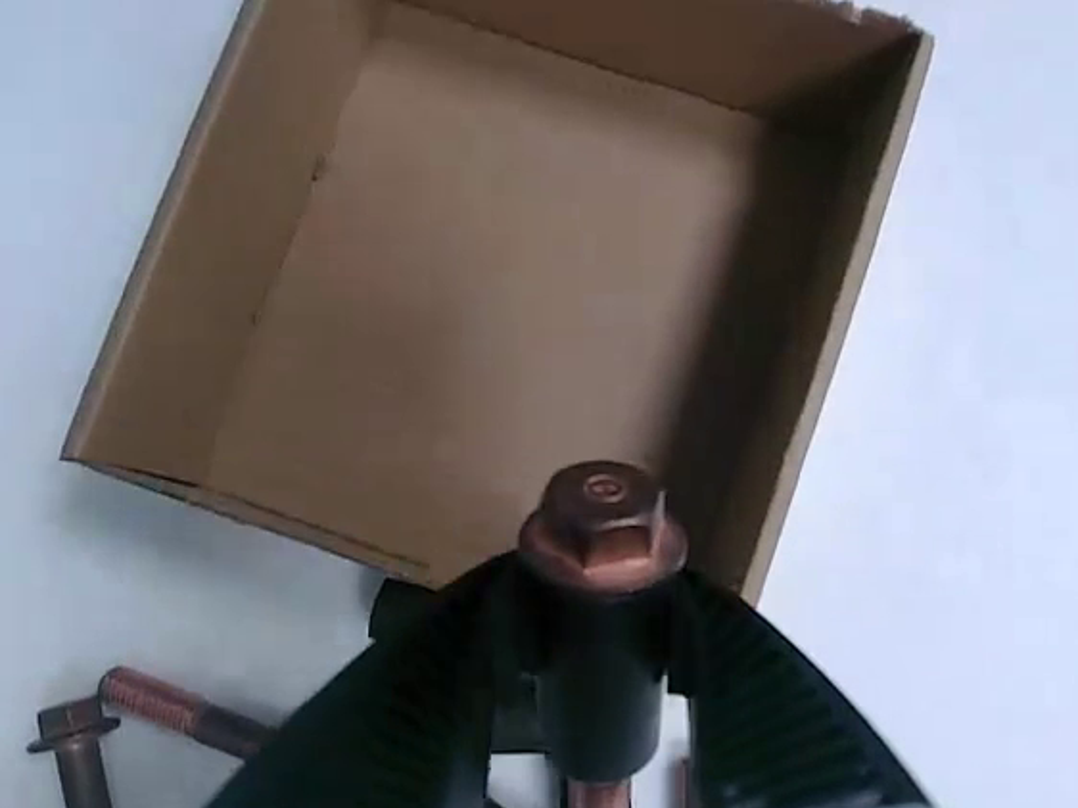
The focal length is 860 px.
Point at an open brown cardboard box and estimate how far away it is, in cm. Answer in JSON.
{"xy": [499, 327], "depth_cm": 23.6}
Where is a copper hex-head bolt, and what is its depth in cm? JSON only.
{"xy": [605, 524], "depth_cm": 11.0}
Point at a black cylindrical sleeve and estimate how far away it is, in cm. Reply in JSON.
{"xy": [601, 699], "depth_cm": 12.4}
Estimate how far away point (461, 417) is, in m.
0.23
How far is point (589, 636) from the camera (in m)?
0.12
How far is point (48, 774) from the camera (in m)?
0.22
